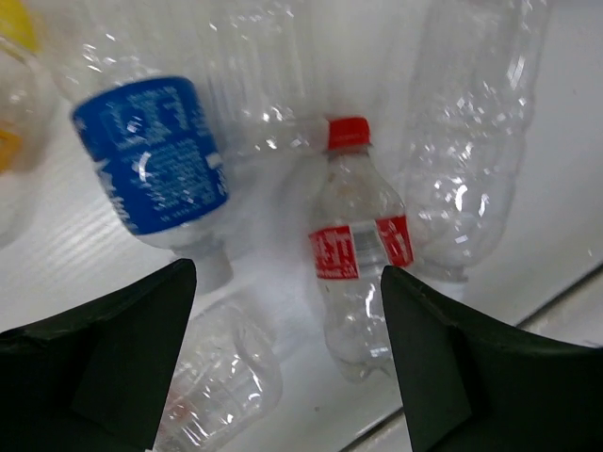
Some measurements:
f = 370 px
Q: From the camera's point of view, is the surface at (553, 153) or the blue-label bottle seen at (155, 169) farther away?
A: the surface at (553, 153)
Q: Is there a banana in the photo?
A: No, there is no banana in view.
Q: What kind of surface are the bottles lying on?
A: The bottles are lying on a pale, whitish surface.
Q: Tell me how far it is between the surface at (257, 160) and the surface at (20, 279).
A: 17.0 cm
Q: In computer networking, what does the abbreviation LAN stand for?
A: Local area network
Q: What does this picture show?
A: Several clear plastic bottles lie on a pale surface, with two dark gripper fingers reaching in from the bottom edge.
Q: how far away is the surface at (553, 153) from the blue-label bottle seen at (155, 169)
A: 27.8 cm
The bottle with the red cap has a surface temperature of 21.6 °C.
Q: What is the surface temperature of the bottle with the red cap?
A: Its surface temperature is 21.6 °C.
